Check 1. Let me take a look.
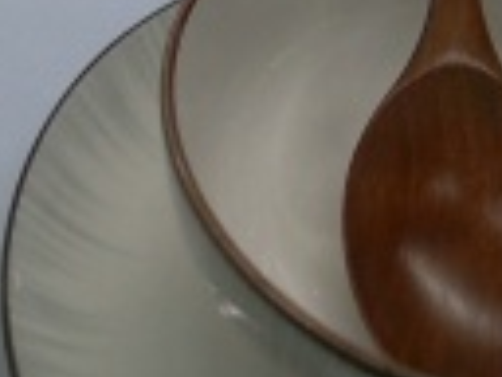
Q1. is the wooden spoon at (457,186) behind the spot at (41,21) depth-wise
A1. no

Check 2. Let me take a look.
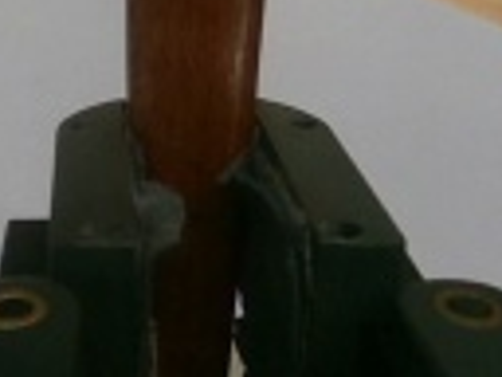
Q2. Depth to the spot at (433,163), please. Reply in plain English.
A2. It's about 219 millimetres away.

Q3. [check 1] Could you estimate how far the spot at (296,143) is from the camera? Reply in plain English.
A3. Somewhere near 202 millimetres.

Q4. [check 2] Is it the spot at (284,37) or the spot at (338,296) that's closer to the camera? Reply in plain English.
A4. The spot at (338,296) is nearer the lens.

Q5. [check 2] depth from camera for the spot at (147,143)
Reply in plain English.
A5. It's about 92 millimetres away.

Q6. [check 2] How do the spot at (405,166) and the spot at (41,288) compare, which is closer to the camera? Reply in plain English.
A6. The closer one is the spot at (41,288).

